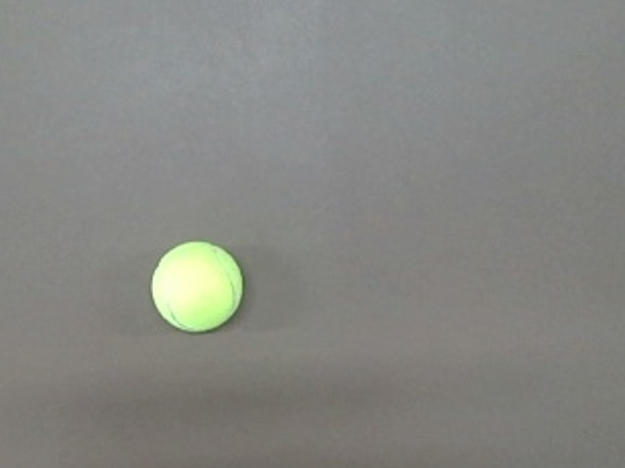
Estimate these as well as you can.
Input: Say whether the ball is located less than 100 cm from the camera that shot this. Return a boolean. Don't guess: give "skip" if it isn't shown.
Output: True
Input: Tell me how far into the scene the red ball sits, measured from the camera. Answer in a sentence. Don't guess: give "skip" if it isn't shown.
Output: skip
